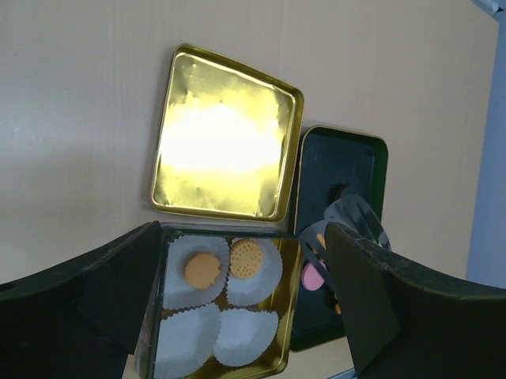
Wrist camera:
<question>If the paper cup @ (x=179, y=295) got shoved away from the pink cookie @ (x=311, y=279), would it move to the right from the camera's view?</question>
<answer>no</answer>
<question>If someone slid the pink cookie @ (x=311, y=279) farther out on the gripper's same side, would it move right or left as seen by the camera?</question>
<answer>right</answer>
